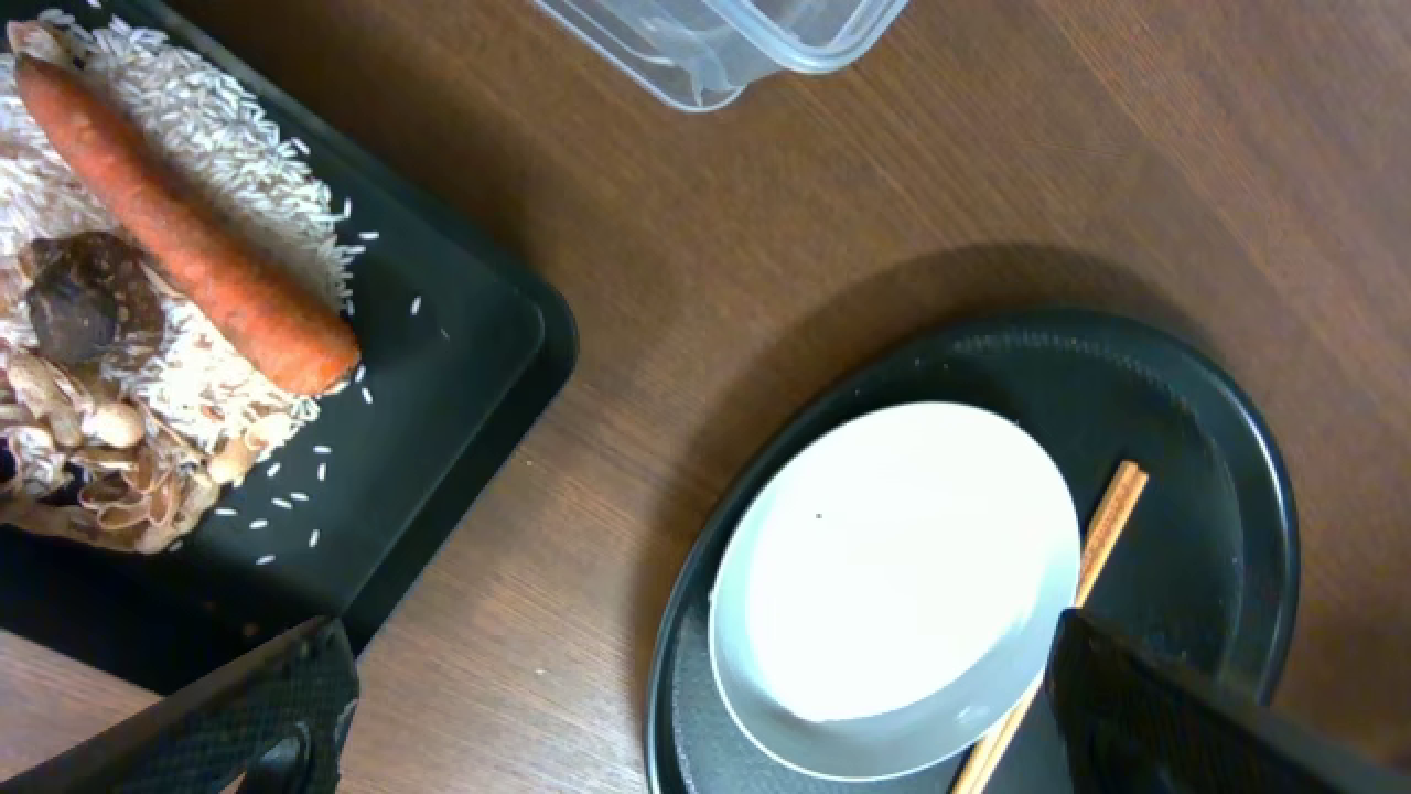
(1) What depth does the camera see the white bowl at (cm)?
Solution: About 34.3 centimeters.
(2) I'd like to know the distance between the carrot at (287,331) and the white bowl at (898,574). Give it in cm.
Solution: About 27.5 centimeters.
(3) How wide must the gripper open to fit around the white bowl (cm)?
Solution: About 19.0 centimeters.
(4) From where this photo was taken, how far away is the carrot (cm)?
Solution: About 22.7 centimeters.
